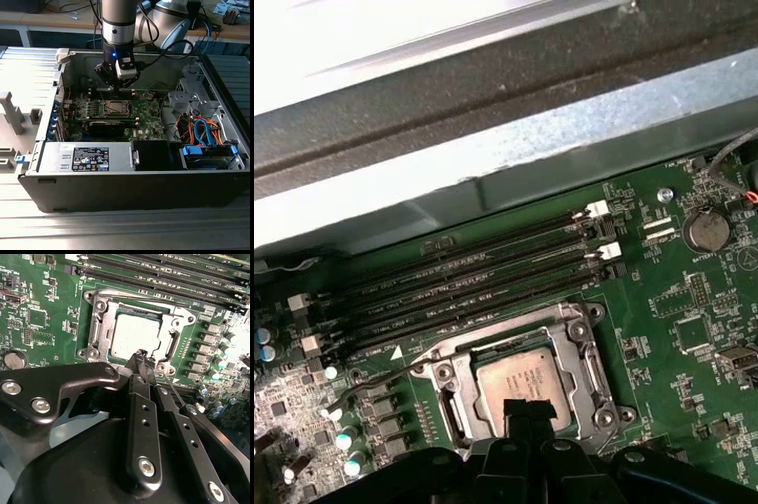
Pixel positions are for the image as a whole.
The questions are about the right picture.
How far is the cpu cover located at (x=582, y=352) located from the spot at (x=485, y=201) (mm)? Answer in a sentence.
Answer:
The distance separating the cpu cover located at (x=582, y=352) and the spot at (x=485, y=201) is roughly 93 mm.
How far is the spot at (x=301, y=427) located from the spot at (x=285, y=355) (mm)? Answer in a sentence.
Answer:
The distance separating the spot at (x=301, y=427) and the spot at (x=285, y=355) is roughly 38 mm.
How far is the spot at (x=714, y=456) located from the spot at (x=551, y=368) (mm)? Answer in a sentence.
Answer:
The distance separating the spot at (x=714, y=456) and the spot at (x=551, y=368) is roughly 100 mm.
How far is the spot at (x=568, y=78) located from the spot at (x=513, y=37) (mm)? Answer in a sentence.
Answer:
The distance separating the spot at (x=568, y=78) and the spot at (x=513, y=37) is roughly 10 mm.
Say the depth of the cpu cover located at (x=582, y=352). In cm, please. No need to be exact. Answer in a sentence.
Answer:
From the viewpoint of this photo, the cpu cover located at (x=582, y=352) is 21 cm away.
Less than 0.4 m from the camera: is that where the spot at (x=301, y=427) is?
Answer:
yes
